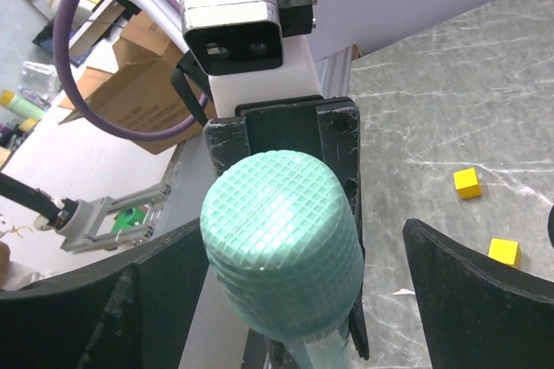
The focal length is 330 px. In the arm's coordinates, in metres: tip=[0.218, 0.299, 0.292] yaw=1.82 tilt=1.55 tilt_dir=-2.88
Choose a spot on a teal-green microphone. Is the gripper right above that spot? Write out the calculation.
Teal-green microphone: pixel (278, 228)
Going straight down, the gripper lands at: (459, 348)
Offset right in the picture ≈ 0.031 m, after correcting for the viewing angle (in raw pixels, the point is left of the landing spot)
Offset up in the picture ≈ -0.040 m, after correcting for the viewing angle (in raw pixels, the point is above the landing spot)
Picture right, in the arm's axes = (cos(yaw), sin(yaw)) = (cos(1.82), sin(1.82)) = (-0.247, 0.969)
Picture up, in the arm's axes = (-sin(yaw), cos(yaw)) = (-0.969, -0.247)
Move = offset right · picture right + offset up · picture up = 0.031 · (-0.247, 0.969) + (-0.040) · (-0.969, -0.247) = (0.031, 0.040) m
Goal = tip + move = (0.218, 0.299) + (0.031, 0.040) = (0.249, 0.339) m
Length of the move = √(0.031² + 0.040²) = 0.051 m
Lined up (within 0.02 m)? 0.051 ≥ 0.02, so no
